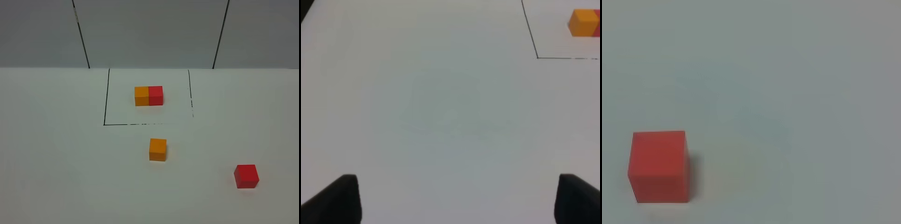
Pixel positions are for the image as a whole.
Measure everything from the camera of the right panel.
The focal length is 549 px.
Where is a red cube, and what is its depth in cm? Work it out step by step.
Position in the image: (660, 166)
Opposite edges: (659, 132), (659, 202)
Apparent size = 202 - 132 = 70 px
True size ≈ 5.4 cm
Distance = focal length × true size / apparent size = 549 × 5.4 / 70 = 42.4 cm
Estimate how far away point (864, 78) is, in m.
0.48
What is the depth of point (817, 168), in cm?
42.5
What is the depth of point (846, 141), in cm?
43.9
